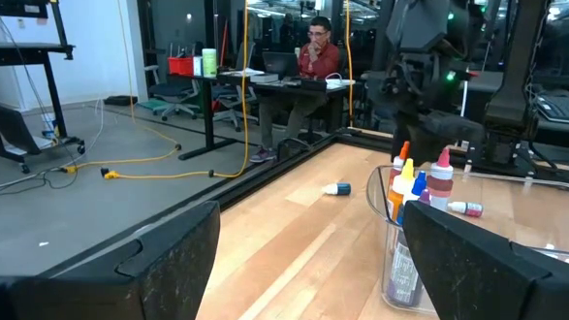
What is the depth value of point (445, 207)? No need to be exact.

1 ft.

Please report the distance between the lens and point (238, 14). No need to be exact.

12 ft.

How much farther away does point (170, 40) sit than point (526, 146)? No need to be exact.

12 ft.

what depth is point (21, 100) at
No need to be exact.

11 ft.

